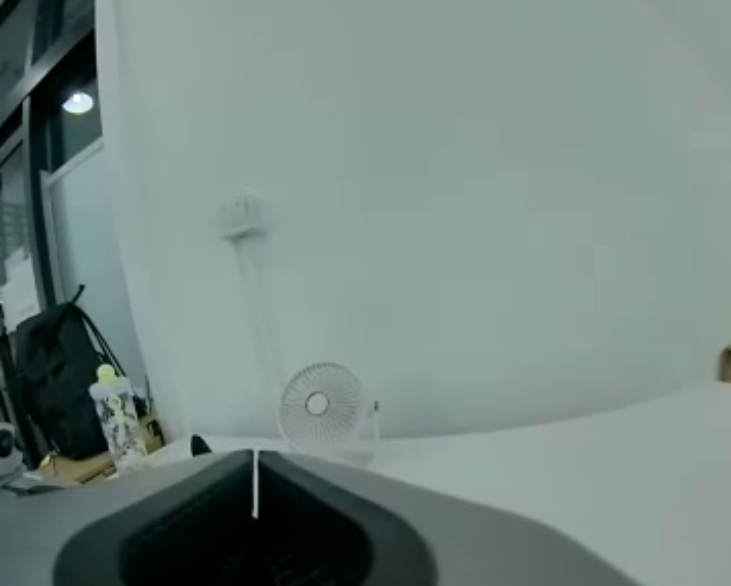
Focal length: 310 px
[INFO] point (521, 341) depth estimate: 23.7 inches.
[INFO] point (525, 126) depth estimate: 23.1 inches.
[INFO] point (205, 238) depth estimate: 25.8 inches.
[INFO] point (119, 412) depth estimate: 17.1 inches.
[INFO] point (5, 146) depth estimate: 42.2 inches.
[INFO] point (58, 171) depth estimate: 42.3 inches.
